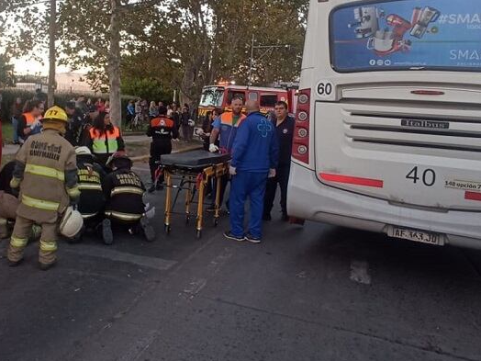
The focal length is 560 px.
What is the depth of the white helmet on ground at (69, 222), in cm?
600.0
